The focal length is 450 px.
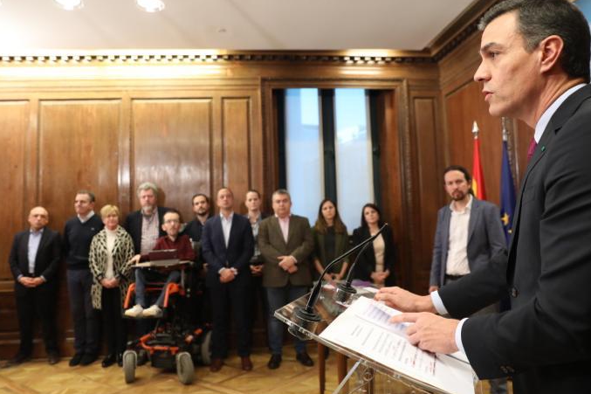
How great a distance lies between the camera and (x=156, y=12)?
4.13m

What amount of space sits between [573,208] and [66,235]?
16.0 ft

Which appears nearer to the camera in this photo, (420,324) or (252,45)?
(420,324)

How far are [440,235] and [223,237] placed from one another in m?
1.94

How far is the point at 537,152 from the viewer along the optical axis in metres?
0.85

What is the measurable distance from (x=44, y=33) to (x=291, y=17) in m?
2.49

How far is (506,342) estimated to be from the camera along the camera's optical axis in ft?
2.36

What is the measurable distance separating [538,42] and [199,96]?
4.67 meters

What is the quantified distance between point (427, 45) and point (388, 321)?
479cm

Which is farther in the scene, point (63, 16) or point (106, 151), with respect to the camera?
point (106, 151)

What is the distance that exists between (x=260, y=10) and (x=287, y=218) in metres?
1.98

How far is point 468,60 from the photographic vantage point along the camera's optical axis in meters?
4.63

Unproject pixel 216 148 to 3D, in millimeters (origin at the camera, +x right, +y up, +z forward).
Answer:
(-897, 561, 5129)

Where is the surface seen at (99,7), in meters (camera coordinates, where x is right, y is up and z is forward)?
(-1.75, 1.69, 3.99)

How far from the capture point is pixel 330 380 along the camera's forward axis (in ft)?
11.8

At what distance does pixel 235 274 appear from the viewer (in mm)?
4093

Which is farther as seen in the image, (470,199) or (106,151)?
(106,151)

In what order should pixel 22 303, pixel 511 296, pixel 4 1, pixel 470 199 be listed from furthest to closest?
pixel 22 303 > pixel 4 1 > pixel 470 199 > pixel 511 296

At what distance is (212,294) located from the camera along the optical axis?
416cm

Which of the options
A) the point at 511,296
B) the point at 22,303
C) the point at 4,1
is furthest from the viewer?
the point at 22,303

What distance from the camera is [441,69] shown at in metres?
5.25

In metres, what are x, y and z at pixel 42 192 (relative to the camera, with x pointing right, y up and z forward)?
(-2.79, 0.05, 5.00)

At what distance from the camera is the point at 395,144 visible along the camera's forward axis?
5400 millimetres
